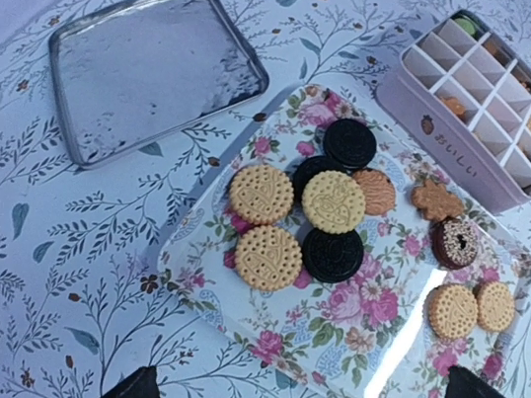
To place the floral tray at x=384, y=367 at the small pale cookie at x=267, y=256, which direction across the image would it travel, left or right?
left

Horizontal position check: is the pink divided tin at x=460, y=65 right or left of the small pale cookie in the image?
right

To land on the floral tray at x=384, y=367, should the pink divided tin at x=460, y=65 move up or down on screen?
down

